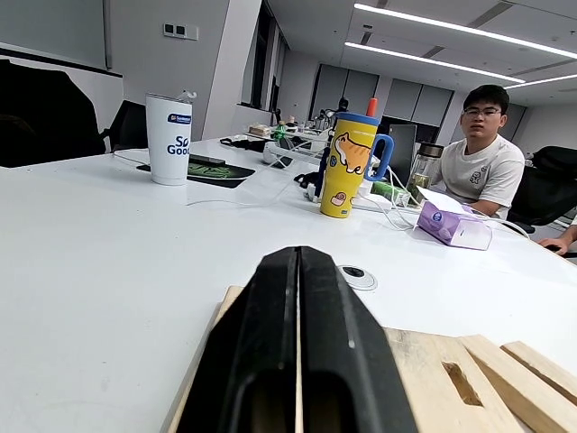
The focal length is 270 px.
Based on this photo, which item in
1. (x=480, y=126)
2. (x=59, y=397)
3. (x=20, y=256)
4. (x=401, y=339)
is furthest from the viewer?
(x=480, y=126)

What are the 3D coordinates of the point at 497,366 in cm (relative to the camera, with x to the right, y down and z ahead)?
(16.2, 10.4, 21.9)

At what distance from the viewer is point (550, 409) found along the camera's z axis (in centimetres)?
18.6

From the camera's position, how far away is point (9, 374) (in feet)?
0.533

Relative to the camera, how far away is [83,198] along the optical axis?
0.427 meters

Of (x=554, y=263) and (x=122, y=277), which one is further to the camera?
(x=554, y=263)

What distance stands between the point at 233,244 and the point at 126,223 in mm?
150

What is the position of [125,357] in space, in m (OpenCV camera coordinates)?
(-0.118, 0.084, 0.191)

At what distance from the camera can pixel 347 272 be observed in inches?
14.20

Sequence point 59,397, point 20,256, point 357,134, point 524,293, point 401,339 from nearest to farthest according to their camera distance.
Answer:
point 59,397
point 401,339
point 20,256
point 524,293
point 357,134

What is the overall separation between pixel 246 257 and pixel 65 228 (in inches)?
8.72

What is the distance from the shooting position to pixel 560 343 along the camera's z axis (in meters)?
0.309

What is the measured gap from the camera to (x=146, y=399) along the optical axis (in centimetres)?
16.8

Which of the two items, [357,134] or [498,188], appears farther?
[498,188]

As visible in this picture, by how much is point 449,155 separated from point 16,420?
181.8 centimetres

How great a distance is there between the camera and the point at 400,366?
197mm

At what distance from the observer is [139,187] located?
20.85 inches

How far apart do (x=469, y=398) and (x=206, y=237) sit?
13.04 inches

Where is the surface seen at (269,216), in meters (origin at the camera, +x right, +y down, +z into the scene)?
(-0.049, -0.039, 0.524)

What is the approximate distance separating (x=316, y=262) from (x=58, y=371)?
0.197 meters

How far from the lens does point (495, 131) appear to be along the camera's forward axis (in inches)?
50.90

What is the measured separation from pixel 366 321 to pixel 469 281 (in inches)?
17.12

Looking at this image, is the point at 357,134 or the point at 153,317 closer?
the point at 153,317
